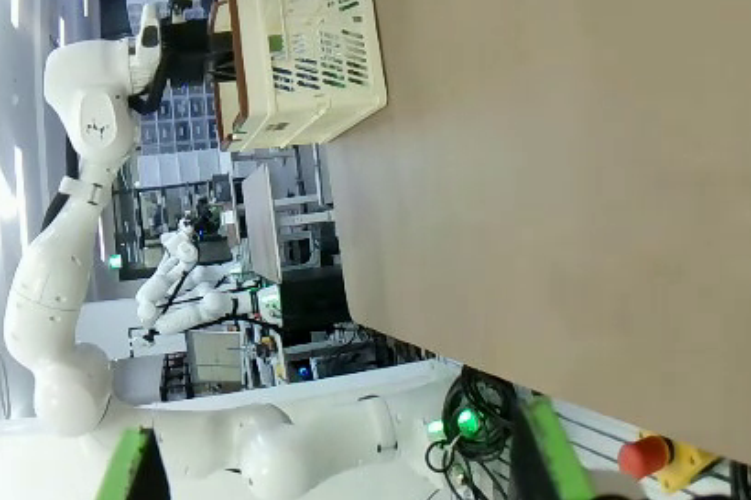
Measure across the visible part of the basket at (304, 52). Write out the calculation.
Real size ≈ 20.3 cm
Edge pixels: (234, 47), (379, 37)
Apparent size = sqrt((379 - 234)^2 + (47 - 37)^2) = 145 px
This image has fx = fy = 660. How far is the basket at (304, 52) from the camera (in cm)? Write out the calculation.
Distance from the camera = focal length * real size / apparent size = 660 * 20.3 / 145 = 92.4 cm
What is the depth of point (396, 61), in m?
0.859
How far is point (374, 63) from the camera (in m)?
0.908
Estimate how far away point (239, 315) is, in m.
3.124
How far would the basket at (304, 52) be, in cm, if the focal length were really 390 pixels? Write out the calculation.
Distance from the camera = focal length * real size / apparent size = 390 * 20.3 / 145 = 54.6 cm
